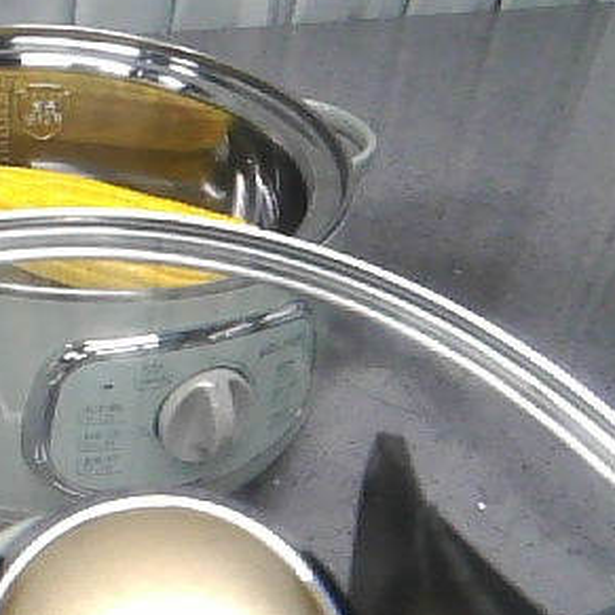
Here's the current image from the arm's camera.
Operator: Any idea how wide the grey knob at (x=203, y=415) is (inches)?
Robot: Looks like 1.5 inches.
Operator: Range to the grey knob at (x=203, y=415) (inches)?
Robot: Looks like 14.5 inches.
